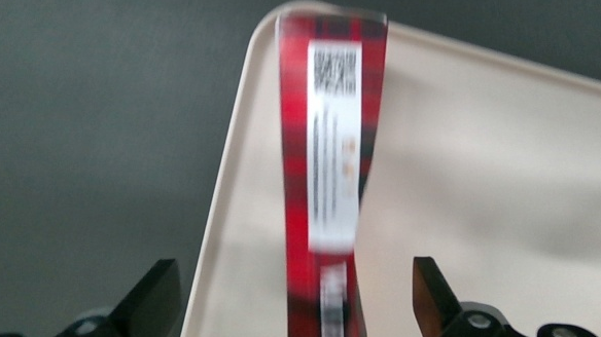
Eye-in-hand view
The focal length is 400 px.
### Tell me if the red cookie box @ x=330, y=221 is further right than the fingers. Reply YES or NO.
YES

